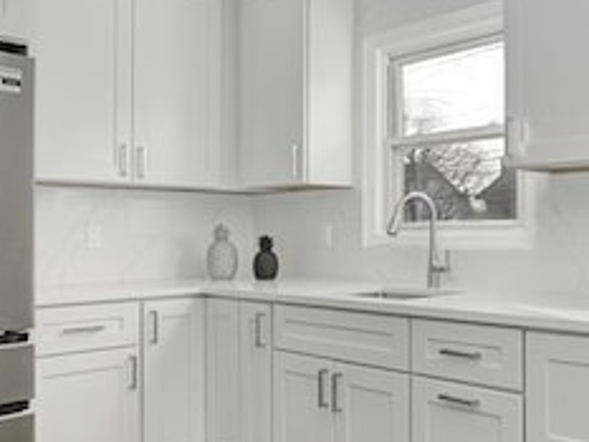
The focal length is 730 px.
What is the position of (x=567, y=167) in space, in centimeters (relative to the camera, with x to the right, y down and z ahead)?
(95, -19, 242)

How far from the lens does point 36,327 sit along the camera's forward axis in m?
3.01

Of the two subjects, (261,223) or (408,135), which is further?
(261,223)

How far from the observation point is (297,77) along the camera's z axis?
11.7ft

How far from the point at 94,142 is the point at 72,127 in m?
0.11

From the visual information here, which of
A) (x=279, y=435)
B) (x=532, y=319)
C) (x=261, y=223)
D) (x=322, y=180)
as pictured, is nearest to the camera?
(x=532, y=319)

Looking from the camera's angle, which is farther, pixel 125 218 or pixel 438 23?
pixel 125 218

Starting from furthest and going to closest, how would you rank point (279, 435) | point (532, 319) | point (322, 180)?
point (322, 180) > point (279, 435) > point (532, 319)

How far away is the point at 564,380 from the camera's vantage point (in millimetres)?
1951

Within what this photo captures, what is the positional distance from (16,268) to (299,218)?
5.11 feet

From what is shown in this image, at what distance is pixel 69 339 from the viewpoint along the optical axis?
311 centimetres

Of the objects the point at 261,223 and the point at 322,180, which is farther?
the point at 261,223

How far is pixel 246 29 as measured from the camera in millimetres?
3907

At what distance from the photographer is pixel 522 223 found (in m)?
2.87

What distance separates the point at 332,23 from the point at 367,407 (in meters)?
1.90

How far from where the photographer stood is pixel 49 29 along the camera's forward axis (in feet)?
11.3

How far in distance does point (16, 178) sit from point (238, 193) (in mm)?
1573

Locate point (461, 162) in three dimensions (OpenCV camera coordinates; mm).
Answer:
(760, -263, 3243)

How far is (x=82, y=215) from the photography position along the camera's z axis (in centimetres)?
377

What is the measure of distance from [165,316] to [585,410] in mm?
1952

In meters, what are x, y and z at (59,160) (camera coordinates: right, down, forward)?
(-0.95, -0.26, 3.46)

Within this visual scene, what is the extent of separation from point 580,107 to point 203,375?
2.06 meters

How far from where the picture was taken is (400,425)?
246 centimetres
